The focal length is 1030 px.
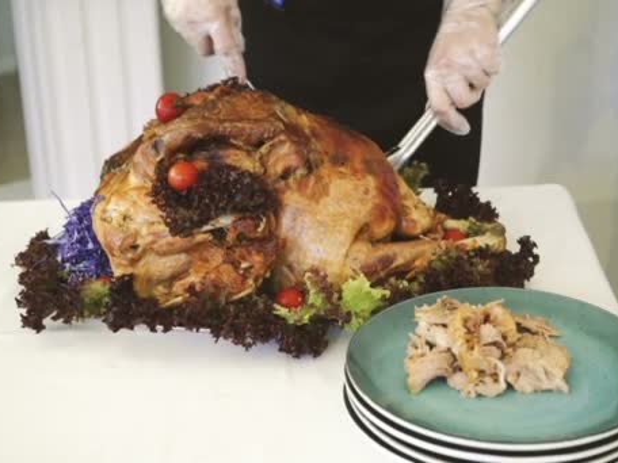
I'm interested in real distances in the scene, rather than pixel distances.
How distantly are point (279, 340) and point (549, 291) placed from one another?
0.33 meters

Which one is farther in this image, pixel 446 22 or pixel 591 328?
pixel 446 22

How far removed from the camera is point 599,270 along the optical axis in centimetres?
120

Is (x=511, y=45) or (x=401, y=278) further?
(x=511, y=45)

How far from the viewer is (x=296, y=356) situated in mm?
1034

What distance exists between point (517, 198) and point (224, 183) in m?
0.52

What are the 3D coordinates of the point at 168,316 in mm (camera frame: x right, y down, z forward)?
(-142, 86, 1046)

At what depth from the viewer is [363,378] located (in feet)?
2.95

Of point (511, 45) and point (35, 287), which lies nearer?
point (35, 287)

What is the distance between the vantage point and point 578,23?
205 centimetres

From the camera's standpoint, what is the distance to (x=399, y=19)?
4.97ft

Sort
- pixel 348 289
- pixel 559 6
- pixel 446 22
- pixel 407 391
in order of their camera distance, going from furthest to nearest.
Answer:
pixel 559 6, pixel 446 22, pixel 348 289, pixel 407 391

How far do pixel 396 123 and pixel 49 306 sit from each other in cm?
67

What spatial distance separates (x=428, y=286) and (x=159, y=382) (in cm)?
30

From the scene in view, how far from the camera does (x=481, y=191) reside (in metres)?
1.44

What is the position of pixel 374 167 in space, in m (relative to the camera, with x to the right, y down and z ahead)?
(0.07, -0.07, 1.14)

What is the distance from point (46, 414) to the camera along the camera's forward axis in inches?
38.1

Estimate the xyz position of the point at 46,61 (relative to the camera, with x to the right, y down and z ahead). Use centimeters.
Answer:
(-57, -37, 224)

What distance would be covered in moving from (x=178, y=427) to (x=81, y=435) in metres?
0.09

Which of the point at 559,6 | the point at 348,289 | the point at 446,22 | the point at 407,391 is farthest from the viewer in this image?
the point at 559,6

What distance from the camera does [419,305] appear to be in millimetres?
1026

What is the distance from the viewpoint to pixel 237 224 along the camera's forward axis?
104 cm

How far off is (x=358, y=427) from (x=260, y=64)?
860mm
